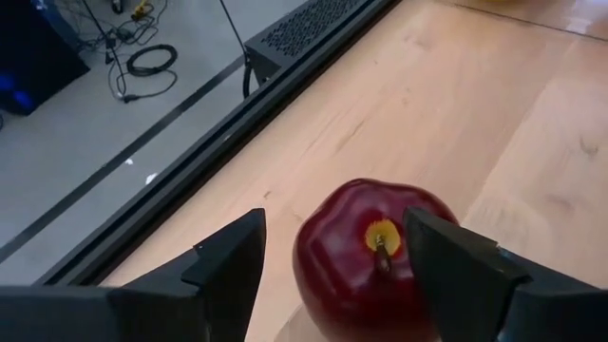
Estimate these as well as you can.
**If the dark table rail at (190, 171) slid steadily leftward across the picture while the dark red apple at (351, 271) stayed put, would their side-to-side gap shrink at first?**
no

**If the gripper were directly over the dark table rail at (190, 171) but should be over the dark red apple at (351, 271), which way should it shift to correct the error, left or right?**
right

**Reading the picture downward from its upper edge, which comes last, the stem at (382, 249) or the dark table rail at (190, 171)?**
the stem

**Under the convention that brightness falls off with distance from the lens in a depth image, which object shows up more brightly, the dark red apple at (351, 271) or the dark table rail at (190, 171)?**
the dark red apple

